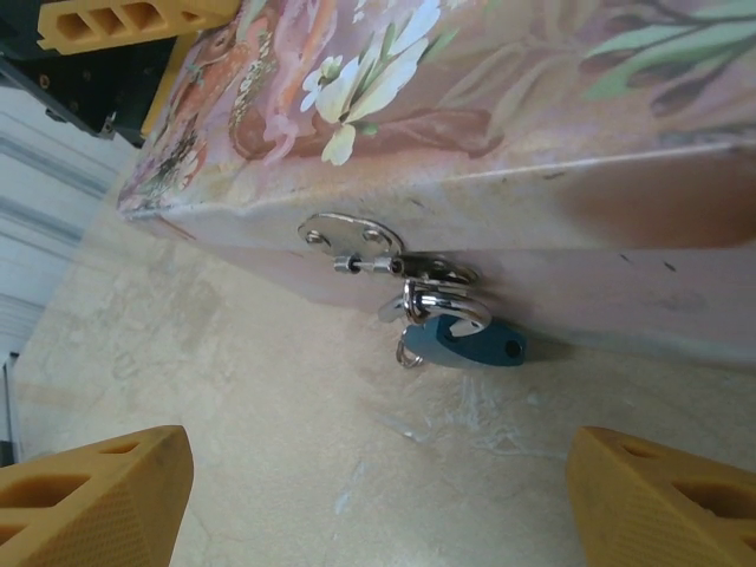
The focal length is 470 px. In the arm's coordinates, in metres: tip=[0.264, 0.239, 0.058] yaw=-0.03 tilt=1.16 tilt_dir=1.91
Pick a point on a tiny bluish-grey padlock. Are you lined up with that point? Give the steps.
Tiny bluish-grey padlock: pixel (497, 345)
Going straight down, the gripper lands at: (491, 478)
Gap right in the picture ≈ 0.016 m
Gap up in the picture ≈ 0.027 m
Picture right, in the arm's axes = (cos(yaw), sin(yaw)) = (cos(-0.03), sin(-0.03)) = (1.000, -0.030)
Picture up, in the arm's axes = (-sin(yaw), cos(yaw)) = (0.030, 1.000)
Move = gap right × picture right + gap up × picture up = 0.016 × (1.000, -0.030) + 0.027 × (0.030, 1.000) = (0.017, 0.027) m
Goal = tip + move = (0.264, 0.239) + (0.017, 0.027) = (0.281, 0.266) m
Length of the move = √(0.017² + 0.027²) = 0.032 m
Lined up (within 0.02 m)? 0.032 ≥ 0.02, so no
